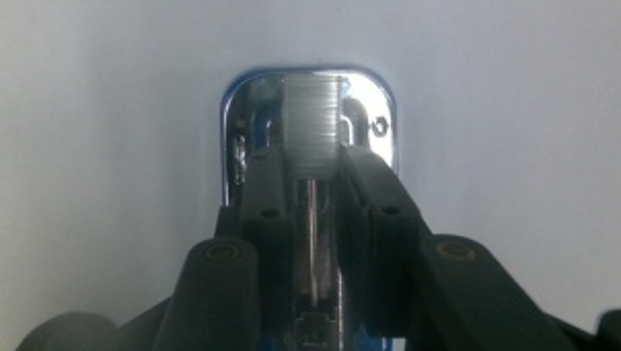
<question>What distance separates the surface at x=243, y=40 from the surface at x=184, y=7?</question>
<answer>24 millimetres.</answer>
<question>Are the camera and the staple strip @ x=315, y=120 more than 200 millimetres apart? Return a boolean.</question>
<answer>False</answer>
<question>Say which is more distant from the camera: the surface at x=391, y=44 or the surface at x=330, y=177.</question>
<answer>The surface at x=391, y=44.</answer>
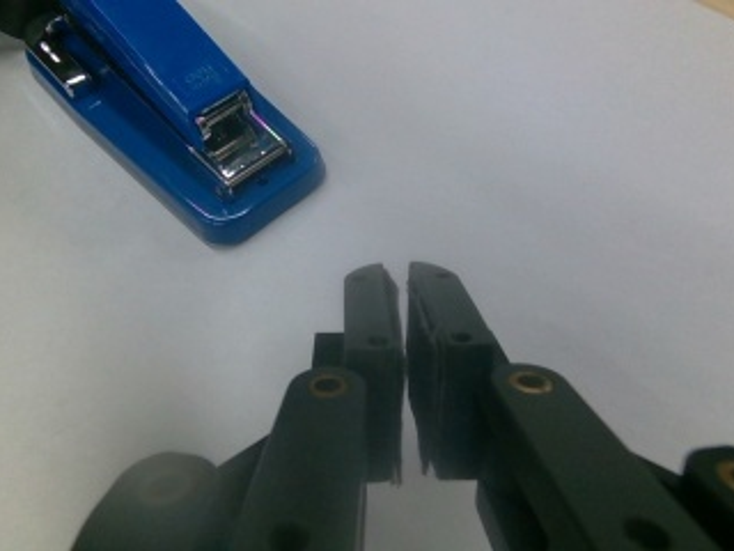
<question>What distance separates the stapler @ x=175, y=109 from the surface at x=372, y=324?</question>
<answer>100 millimetres.</answer>
<question>Are the camera and the stapler @ x=175, y=109 more than 60 millimetres apart? Return a boolean.</question>
<answer>True</answer>
<question>Say which is more distant from the camera: the surface at x=627, y=74 or the surface at x=372, y=324.</question>
<answer>The surface at x=627, y=74.</answer>
